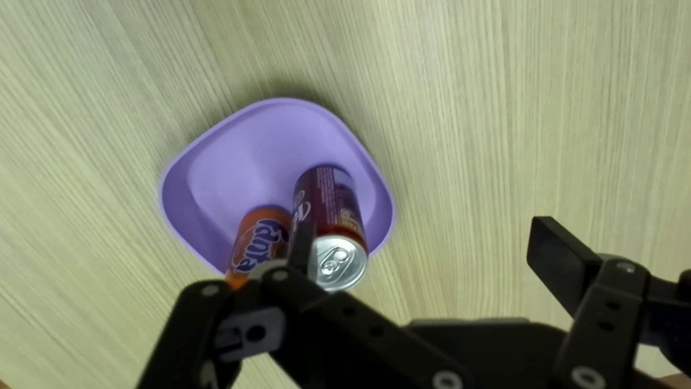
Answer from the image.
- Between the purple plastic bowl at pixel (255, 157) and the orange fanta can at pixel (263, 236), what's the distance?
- About 7.0 cm apart.
